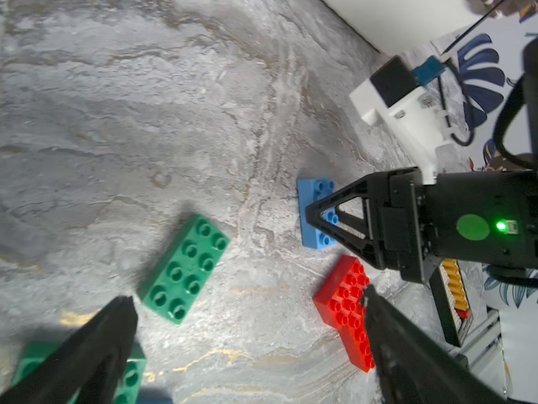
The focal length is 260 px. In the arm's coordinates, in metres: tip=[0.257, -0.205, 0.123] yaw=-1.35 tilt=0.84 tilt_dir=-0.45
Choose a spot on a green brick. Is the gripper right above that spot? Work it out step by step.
Green brick: pixel (185, 268)
Going straight down, the gripper lands at: (168, 265)
Offset right in the image ≈ 0.011 m
Offset up in the image ≈ -0.004 m
Image right, in the arm's axes = (cos(yaw), sin(yaw)) = (cos(-1.35), sin(-1.35)) = (0.219, -0.976)
Image up, in the arm's axes = (-sin(yaw), cos(yaw)) = (0.976, 0.219)
Move = offset right × image right + offset up × image up = 0.011 × (0.219, -0.976) + (-0.004) × (0.976, 0.219) = (-0.001, -0.012) m
Target = tip + move = (0.257, -0.205) + (-0.001, -0.012) = (0.256, -0.217) m
Length of the move = √((-0.001)² + (-0.012)²) = 0.012 m
Lined up (within 0.02 m)? 0.012 < 0.02, so yes
